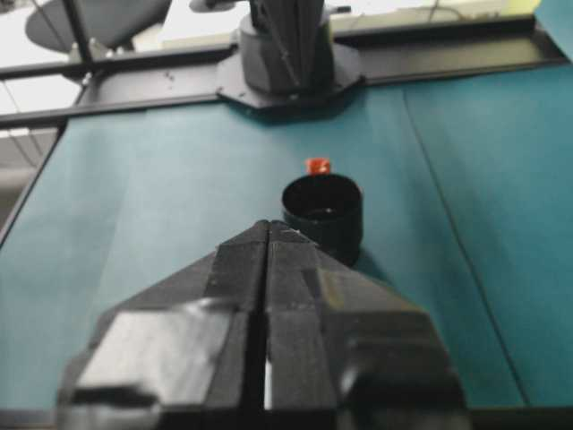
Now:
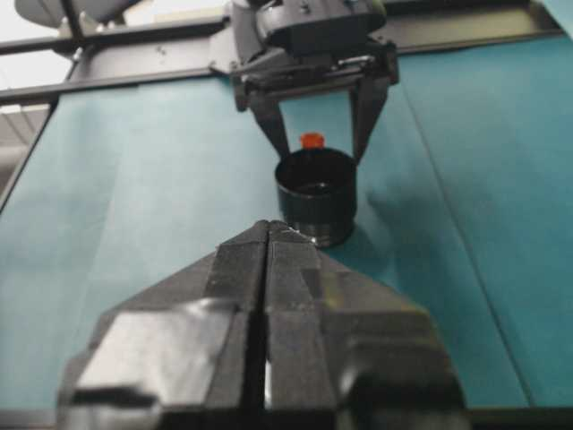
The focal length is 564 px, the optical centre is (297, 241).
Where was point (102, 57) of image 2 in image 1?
[111, 82]
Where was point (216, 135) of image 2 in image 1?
[222, 160]
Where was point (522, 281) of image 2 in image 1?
[530, 308]
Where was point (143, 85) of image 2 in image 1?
[151, 110]
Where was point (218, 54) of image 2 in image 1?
[225, 80]
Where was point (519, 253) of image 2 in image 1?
[527, 279]
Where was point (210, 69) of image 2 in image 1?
[218, 95]
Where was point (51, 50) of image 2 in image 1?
[60, 75]
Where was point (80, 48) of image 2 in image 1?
[89, 73]
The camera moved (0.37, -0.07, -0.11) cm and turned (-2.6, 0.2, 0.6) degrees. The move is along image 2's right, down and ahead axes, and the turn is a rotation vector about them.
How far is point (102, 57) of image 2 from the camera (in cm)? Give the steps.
Match in image 1: (111, 82)
Lens distortion: small
With the camera's turn undone = (111, 82) rotated by (2.6, -0.2, -0.6) degrees = (104, 56)
Disparity in x = 104 - 102 = 2 px, too small to triangulate
Estimated depth ≈ 88.2 cm
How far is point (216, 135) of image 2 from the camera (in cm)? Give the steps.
Match in image 1: (222, 160)
Lens distortion: small
With the camera's turn undone = (222, 160) rotated by (2.6, -0.2, -0.6) degrees = (218, 134)
Disparity in x = 218 - 216 = 2 px, too small to triangulate
Estimated depth ≈ 67.3 cm
